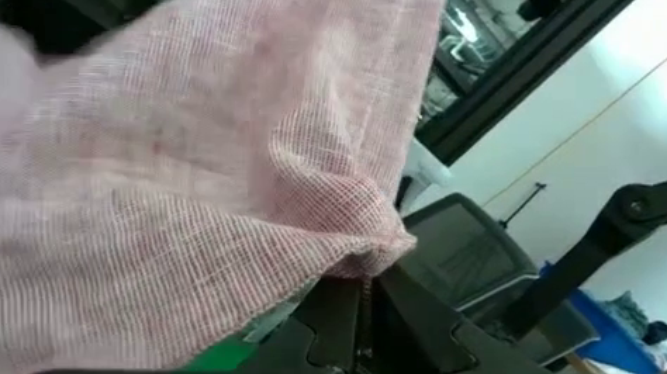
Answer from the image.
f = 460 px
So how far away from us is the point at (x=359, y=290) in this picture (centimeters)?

Approximately 8.6 centimeters.

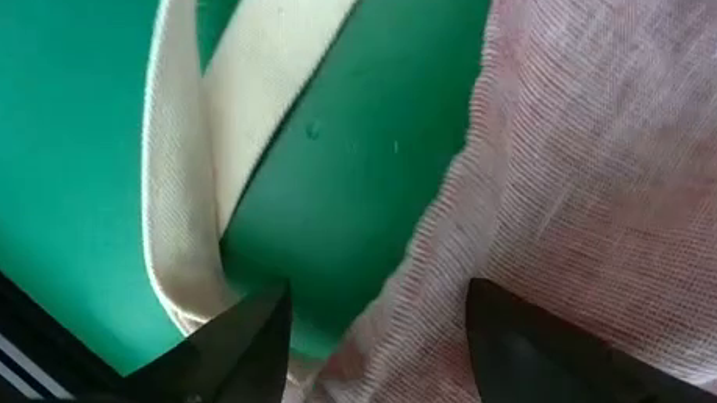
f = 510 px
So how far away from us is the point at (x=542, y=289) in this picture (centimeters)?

Approximately 11.5 centimeters.

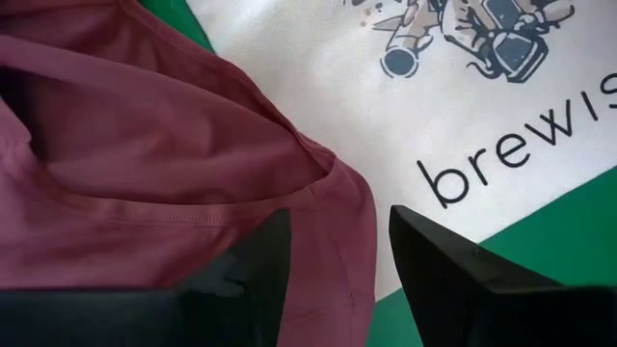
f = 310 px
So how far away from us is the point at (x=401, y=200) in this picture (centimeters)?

Approximately 17.7 centimeters.

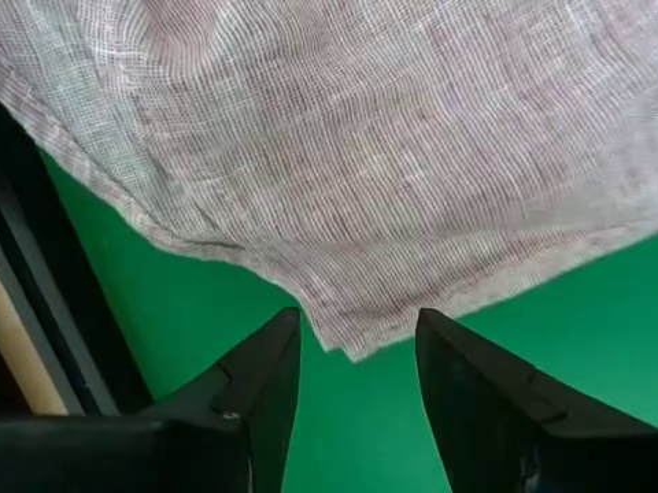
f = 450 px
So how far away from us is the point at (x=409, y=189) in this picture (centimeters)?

Approximately 13.1 centimeters.

